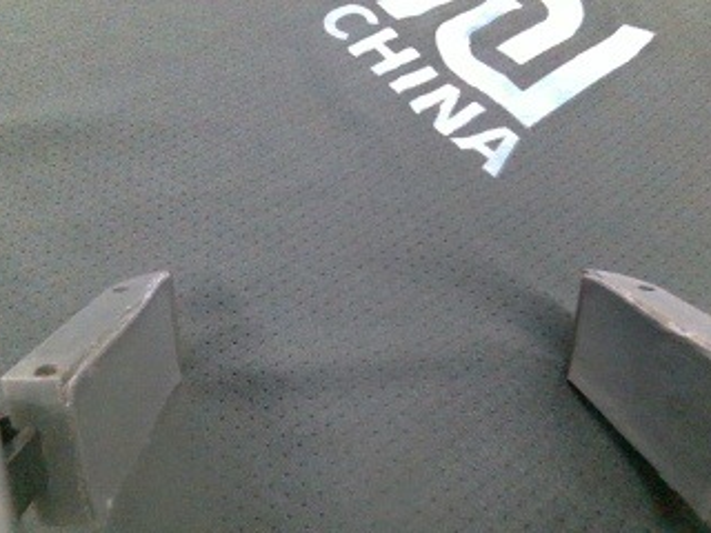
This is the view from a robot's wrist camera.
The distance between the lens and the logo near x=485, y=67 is 7.5 in.
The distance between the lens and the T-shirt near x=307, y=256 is 5.6 in.
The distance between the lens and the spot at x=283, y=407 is 4.2 in.
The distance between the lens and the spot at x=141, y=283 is 3.6 in.
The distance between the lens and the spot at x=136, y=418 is 3.3 in.
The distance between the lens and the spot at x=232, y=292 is 5.1 in.
